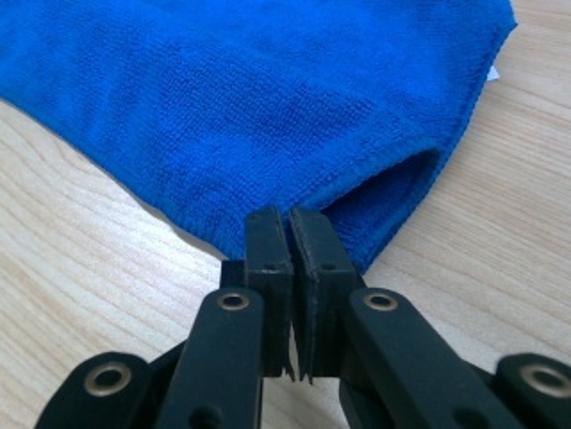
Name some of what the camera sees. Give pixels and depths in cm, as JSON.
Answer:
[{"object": "towel", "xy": [229, 99], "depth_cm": 14.1}]

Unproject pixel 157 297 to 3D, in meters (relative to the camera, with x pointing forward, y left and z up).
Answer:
(0.126, 0.043, -0.028)

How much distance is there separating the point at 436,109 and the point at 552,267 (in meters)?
0.07

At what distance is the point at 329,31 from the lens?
183 millimetres

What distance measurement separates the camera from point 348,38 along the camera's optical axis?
18.0 centimetres

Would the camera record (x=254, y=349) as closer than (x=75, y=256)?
Yes

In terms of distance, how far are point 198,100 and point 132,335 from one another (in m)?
0.09

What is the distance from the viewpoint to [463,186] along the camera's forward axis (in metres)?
0.14

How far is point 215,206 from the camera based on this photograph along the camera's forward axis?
0.12 meters

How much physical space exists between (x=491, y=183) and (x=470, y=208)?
1.4 cm

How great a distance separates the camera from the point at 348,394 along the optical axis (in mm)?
71

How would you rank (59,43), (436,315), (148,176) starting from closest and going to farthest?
(436,315)
(148,176)
(59,43)

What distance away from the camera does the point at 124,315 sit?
12.3 cm

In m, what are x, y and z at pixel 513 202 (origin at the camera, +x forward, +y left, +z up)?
(0.140, -0.077, 0.004)

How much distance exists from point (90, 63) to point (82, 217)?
0.243ft

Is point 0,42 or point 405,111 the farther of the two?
point 0,42

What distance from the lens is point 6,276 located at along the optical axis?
5.17 inches

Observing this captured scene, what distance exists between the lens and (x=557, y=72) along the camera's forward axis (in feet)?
0.56
